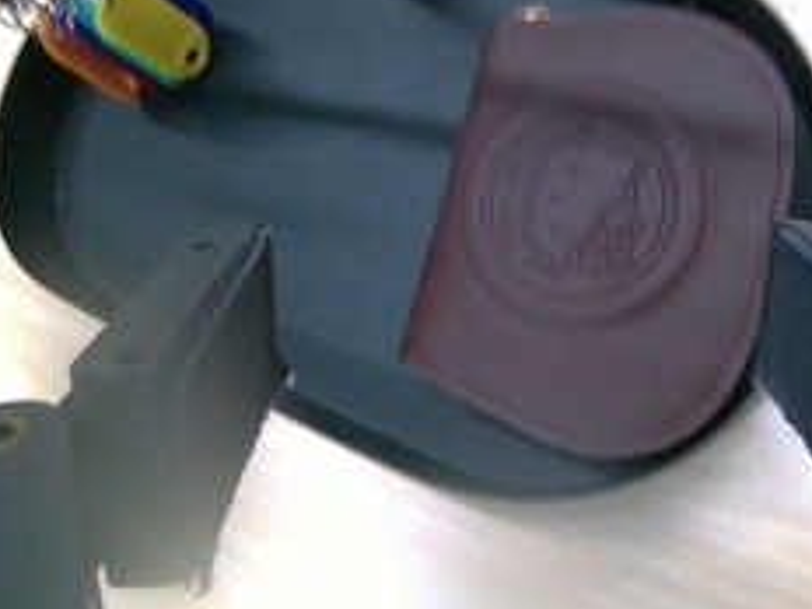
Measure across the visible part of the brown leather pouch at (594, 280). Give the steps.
Physical size ≈ 10.6 cm
Edge pixels: (550, 443), (669, 11)
Apparent size = sqrt((669 - 550)^2 + (443 - 11)^2) = 448 px
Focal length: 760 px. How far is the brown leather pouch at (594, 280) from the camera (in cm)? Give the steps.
Depth = focal length * physical size / apparent size = 760 * 10.6 / 448 = 18.0 cm
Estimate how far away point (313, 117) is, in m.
0.263
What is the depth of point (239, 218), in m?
0.266
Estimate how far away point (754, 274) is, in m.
0.165
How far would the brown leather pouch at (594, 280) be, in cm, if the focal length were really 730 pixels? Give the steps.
Depth = focal length * physical size / apparent size = 730 * 10.6 / 448 = 17.3 cm
